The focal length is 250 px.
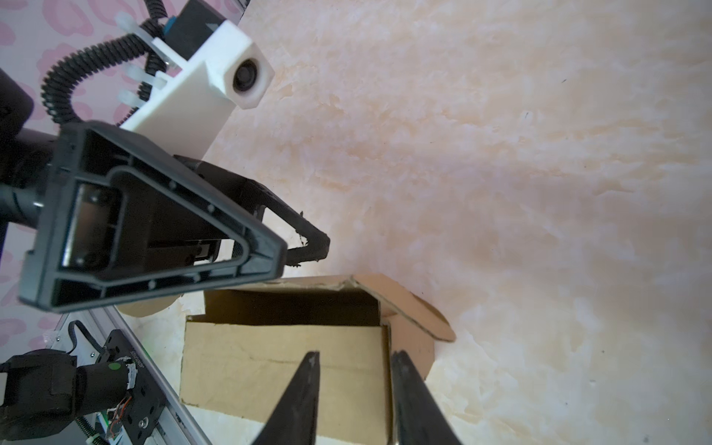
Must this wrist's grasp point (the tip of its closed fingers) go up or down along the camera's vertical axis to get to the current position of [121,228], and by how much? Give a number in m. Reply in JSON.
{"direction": "up", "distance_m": 0.049}

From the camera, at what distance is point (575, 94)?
25.7 cm

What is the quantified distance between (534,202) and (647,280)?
96 mm

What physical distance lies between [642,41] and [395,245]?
1.009 feet

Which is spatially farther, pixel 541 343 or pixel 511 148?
pixel 511 148

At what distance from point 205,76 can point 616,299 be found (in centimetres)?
33.1

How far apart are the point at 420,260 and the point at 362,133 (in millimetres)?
187

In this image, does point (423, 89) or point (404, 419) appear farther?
point (423, 89)

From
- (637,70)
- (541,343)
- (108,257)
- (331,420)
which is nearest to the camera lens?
(108,257)

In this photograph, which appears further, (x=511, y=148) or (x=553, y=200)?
(x=511, y=148)

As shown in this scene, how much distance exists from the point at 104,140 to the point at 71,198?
2.2cm

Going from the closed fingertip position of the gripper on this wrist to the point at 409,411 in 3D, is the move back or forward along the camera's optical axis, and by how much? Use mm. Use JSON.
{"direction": "back", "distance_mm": 28}

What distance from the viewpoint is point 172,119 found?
0.448 ft

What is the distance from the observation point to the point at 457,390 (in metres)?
0.231

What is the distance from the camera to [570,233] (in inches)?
8.96

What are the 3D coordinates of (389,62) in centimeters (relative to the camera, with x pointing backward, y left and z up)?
(-37.0, -5.2, 22.4)

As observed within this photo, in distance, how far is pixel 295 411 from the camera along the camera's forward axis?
0.214 feet

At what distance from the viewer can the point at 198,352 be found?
16.5 cm

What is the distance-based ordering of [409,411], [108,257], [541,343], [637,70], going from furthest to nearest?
[637,70] > [541,343] > [108,257] > [409,411]

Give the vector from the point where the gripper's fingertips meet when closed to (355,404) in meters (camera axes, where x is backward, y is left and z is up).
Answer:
(-0.025, -0.002, -0.030)

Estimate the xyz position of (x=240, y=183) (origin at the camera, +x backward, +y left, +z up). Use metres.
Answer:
(-0.185, 0.084, 0.028)

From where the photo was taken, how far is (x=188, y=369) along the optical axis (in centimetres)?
16.6

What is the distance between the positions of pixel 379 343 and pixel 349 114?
330mm

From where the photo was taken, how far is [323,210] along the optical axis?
348 millimetres

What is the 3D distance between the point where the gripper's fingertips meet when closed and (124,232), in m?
0.100

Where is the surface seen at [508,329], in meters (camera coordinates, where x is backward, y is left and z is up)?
(-0.228, -0.141, -0.090)

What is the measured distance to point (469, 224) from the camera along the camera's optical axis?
10.45 inches
